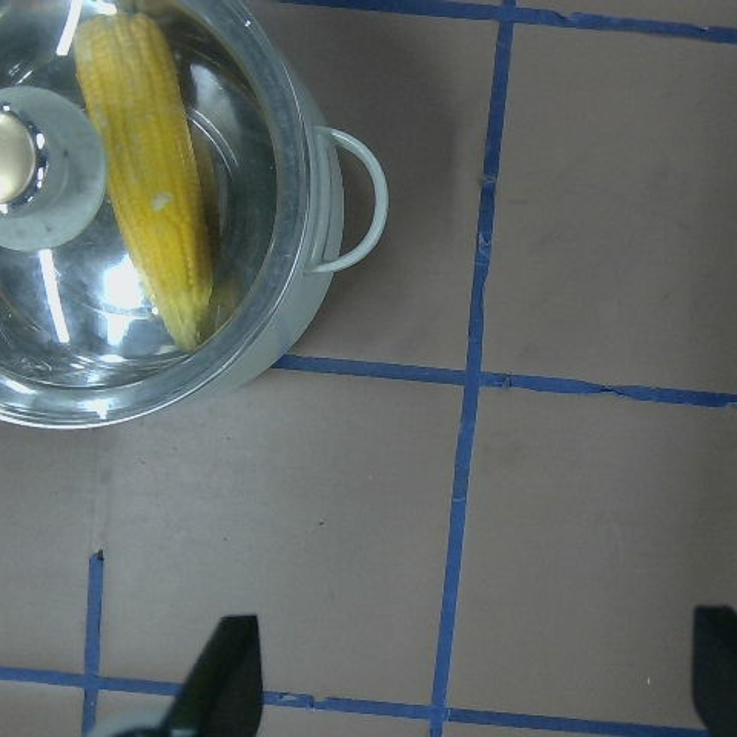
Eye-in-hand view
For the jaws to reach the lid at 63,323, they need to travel 213 millimeters left, 61 millimeters up and 246 millimeters forward.
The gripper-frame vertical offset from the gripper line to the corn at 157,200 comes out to 128 millimeters up.
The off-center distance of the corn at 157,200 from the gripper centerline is 153 millimeters left.
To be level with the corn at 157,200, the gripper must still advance 234 millimeters.
